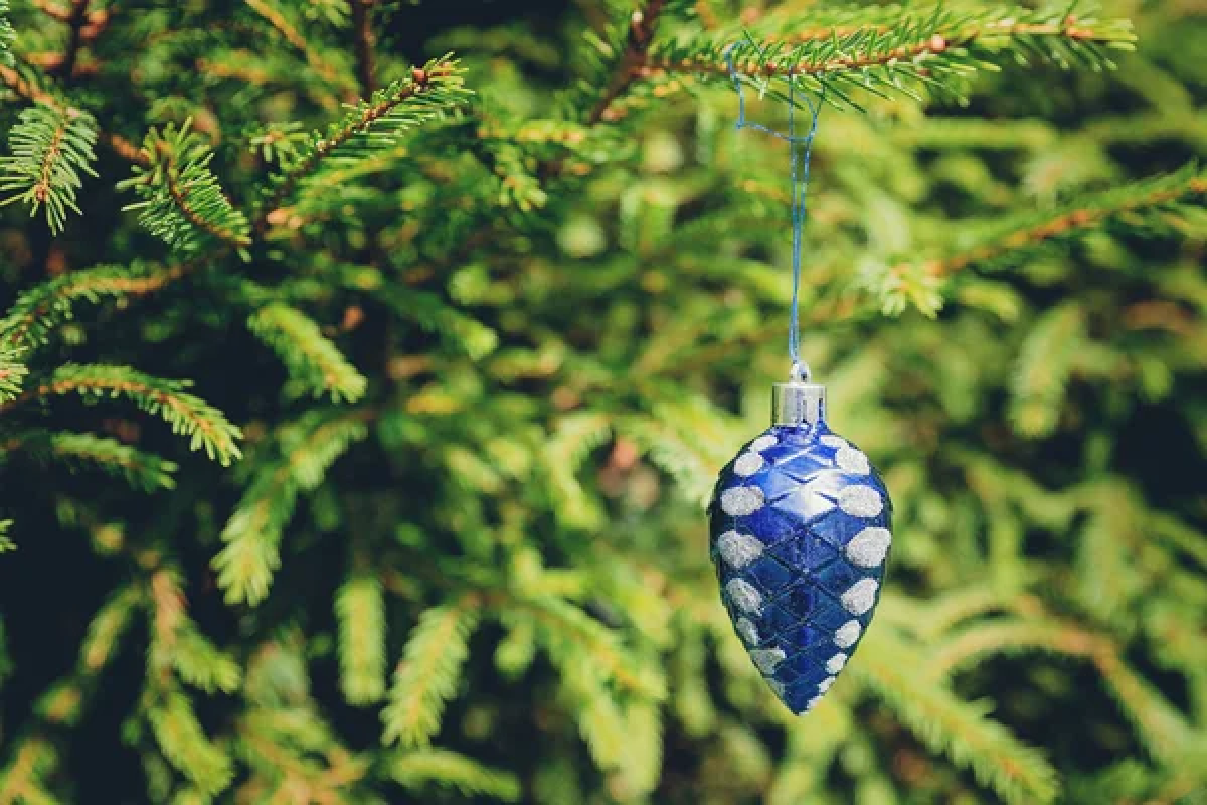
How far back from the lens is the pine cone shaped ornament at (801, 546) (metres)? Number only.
0.234
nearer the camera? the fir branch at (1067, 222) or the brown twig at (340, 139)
brown twig
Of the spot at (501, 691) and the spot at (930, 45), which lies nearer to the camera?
spot at (930, 45)
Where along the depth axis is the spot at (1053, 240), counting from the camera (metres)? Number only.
0.281
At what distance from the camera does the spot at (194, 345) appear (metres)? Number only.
0.304
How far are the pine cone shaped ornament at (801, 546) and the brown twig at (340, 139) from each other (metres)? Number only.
0.136
